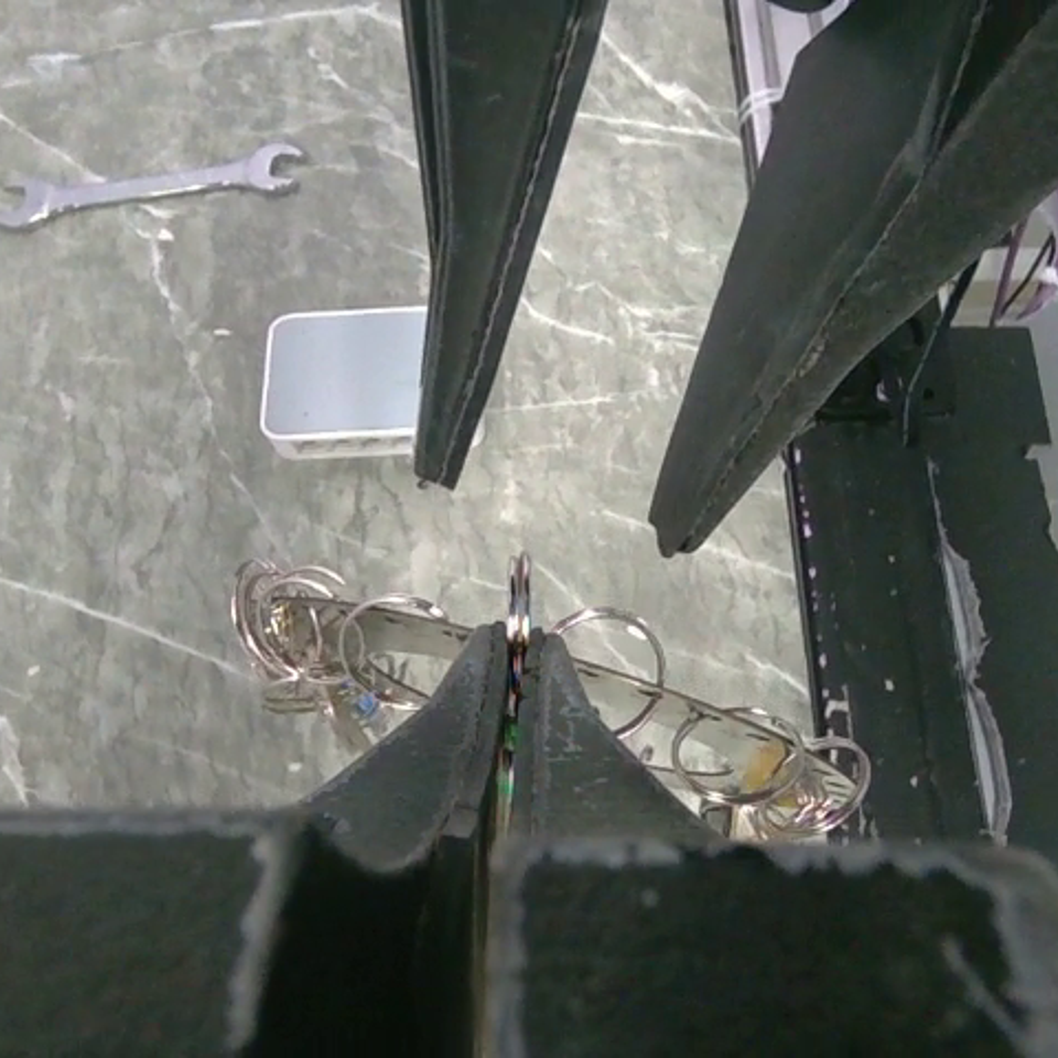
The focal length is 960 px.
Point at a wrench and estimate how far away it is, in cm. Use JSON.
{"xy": [252, 175], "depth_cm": 52.6}
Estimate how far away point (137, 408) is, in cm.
47.6
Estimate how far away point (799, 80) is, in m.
0.126
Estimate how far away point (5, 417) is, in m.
0.476
